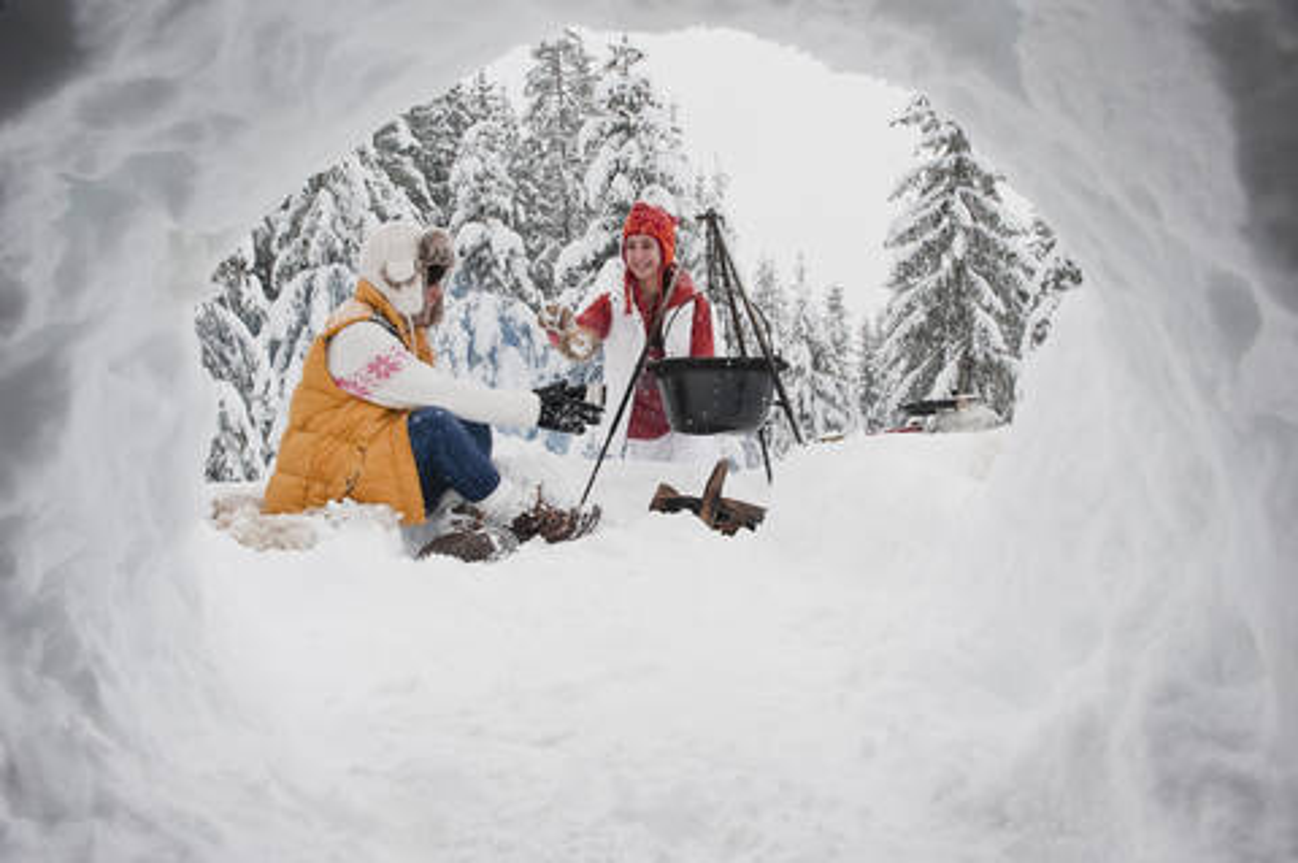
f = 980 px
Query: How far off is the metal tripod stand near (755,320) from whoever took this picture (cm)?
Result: 398.8 cm or so.
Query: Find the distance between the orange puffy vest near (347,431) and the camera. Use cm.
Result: Roughly 340.6 cm.
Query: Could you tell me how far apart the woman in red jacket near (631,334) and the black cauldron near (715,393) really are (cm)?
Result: I'd say 113.6 cm.
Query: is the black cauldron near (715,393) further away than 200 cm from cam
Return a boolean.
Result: true
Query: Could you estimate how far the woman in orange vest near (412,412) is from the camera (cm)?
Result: It's 350.3 cm away.
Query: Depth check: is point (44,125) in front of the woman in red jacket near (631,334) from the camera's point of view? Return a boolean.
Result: true
